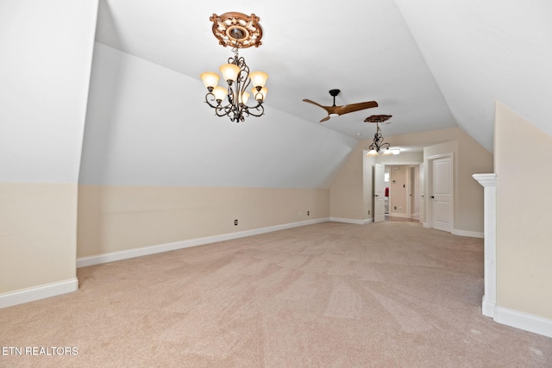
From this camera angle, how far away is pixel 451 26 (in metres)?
1.72

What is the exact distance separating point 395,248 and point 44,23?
5575 millimetres

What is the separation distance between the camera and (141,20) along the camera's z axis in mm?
2352

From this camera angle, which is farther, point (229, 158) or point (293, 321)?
point (229, 158)

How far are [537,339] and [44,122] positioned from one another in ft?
15.1

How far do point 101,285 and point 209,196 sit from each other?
2512 millimetres

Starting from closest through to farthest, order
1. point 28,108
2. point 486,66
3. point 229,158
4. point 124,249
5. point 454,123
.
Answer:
point 486,66 < point 28,108 < point 124,249 < point 229,158 < point 454,123

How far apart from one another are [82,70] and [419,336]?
12.0ft

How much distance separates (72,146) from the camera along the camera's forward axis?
2631 millimetres

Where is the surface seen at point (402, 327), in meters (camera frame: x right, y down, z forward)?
(1.04, 1.19, 2.12)

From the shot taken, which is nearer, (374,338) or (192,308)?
(374,338)

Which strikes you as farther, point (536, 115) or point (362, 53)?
point (362, 53)

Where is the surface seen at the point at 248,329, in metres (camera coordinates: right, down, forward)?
(-0.22, 1.18, 2.07)

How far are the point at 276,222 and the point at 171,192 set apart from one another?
302cm

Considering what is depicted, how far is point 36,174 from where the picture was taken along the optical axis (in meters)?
2.59

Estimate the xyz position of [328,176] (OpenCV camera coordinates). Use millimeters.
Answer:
(1632, -243, 8016)

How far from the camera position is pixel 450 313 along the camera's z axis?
238 cm

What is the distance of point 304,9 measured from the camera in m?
2.16

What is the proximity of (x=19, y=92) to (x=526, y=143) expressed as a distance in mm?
4350

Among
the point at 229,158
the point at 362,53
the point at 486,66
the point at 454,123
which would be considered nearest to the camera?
the point at 486,66

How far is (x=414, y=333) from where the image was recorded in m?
2.04

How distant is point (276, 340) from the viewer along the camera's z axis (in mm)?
1925

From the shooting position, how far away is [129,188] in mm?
4074
